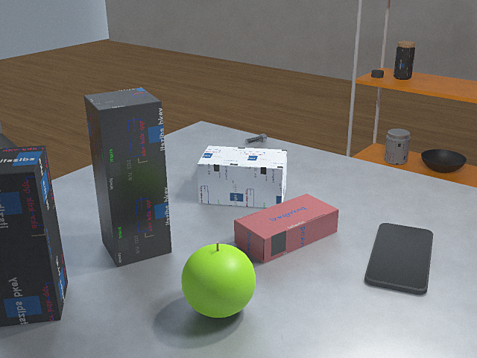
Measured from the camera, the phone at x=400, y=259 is 0.68 m away.
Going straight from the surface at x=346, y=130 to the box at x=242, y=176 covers 2.61 m.
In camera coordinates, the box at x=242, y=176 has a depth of 0.81 m.
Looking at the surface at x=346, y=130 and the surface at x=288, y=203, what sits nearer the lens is the surface at x=288, y=203.
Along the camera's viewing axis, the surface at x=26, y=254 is 0.55 m out.
